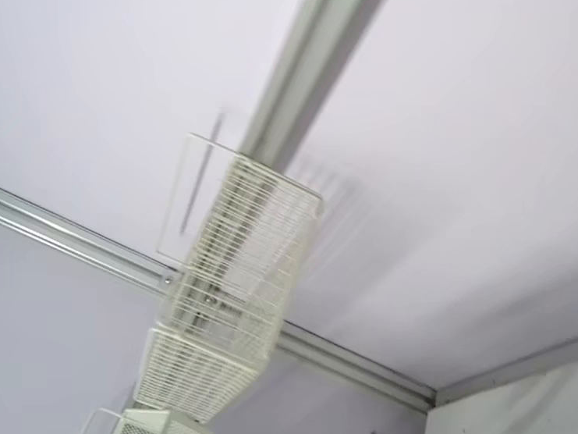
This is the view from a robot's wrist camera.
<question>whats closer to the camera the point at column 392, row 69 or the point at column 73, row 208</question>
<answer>point at column 392, row 69</answer>
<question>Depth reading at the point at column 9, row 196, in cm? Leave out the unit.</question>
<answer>75.8</answer>
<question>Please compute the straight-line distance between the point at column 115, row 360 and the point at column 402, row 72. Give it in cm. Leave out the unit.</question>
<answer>55.0</answer>
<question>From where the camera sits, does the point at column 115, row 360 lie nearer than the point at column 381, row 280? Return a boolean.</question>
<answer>false</answer>
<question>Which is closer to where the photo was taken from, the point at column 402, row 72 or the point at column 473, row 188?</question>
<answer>point at column 402, row 72</answer>
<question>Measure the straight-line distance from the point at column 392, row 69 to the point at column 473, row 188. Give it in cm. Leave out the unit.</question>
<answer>13.2</answer>
